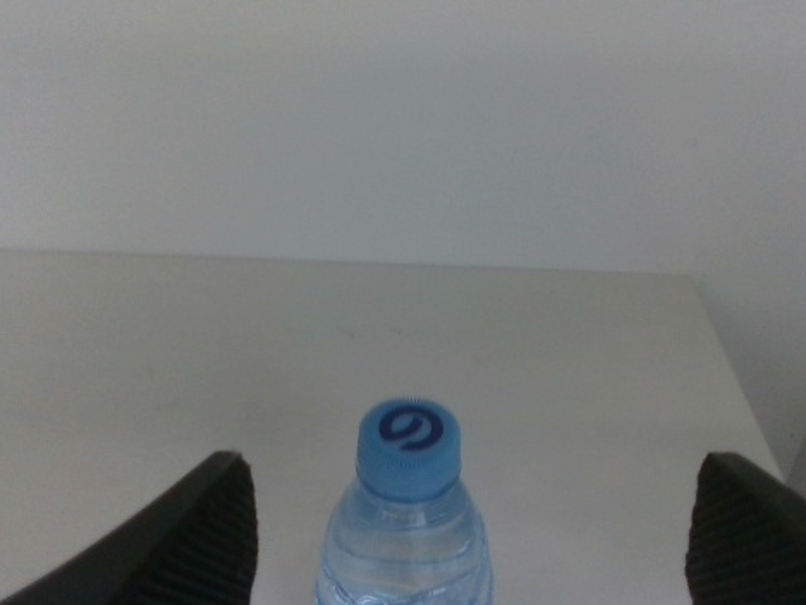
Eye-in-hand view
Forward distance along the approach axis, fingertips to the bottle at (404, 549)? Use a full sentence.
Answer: Moving straight along its axis, the tool tip reaches the level of the bottle at (404, 549) after 9.6 cm.
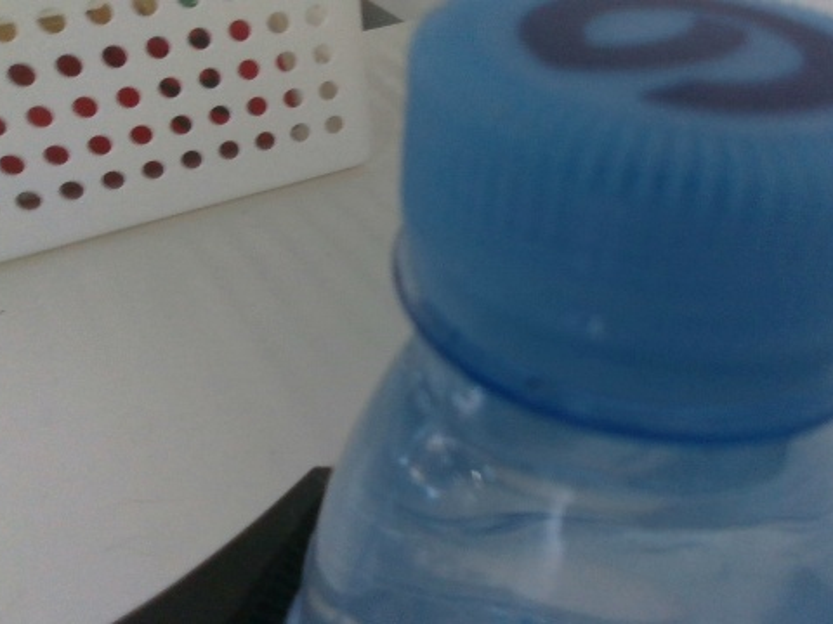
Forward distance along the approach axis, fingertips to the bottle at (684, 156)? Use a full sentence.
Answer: Moving straight along its axis, the tool tip reaches the level of the bottle at (684, 156) after 22.8 cm.
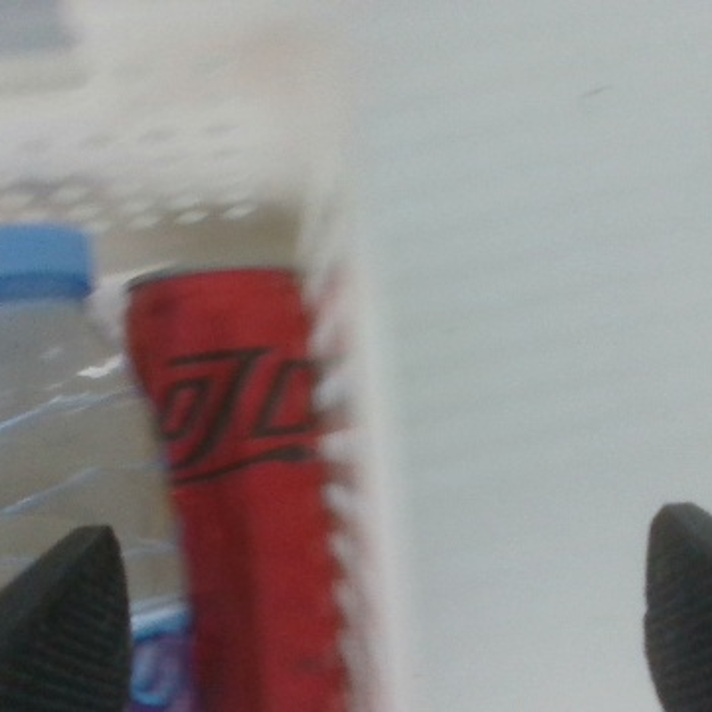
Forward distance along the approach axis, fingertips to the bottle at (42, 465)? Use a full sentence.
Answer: Moving straight along its axis, the tool tip reaches the level of the bottle at (42, 465) after 8.0 cm.
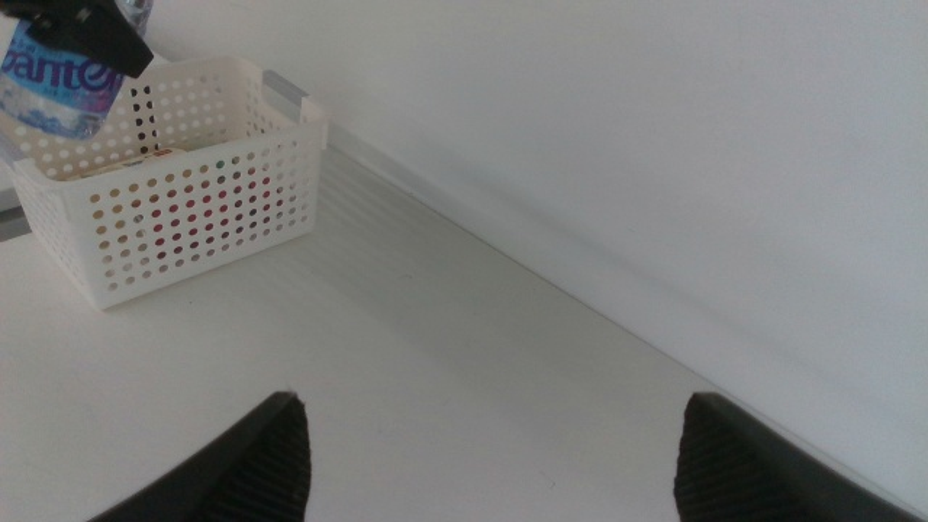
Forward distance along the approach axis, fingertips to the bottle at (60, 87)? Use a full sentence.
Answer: Moving straight along its axis, the tool tip reaches the level of the bottle at (60, 87) after 32.4 cm.
